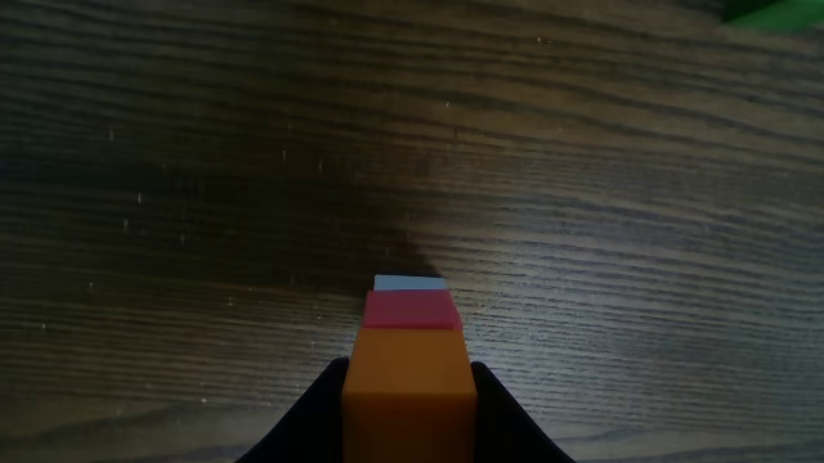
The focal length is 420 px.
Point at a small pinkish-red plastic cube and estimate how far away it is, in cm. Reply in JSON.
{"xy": [399, 309], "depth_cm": 11.8}
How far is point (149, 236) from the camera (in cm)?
15.0
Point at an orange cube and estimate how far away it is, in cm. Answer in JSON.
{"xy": [410, 394], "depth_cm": 7.9}
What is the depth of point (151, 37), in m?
0.139
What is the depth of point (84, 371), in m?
0.157
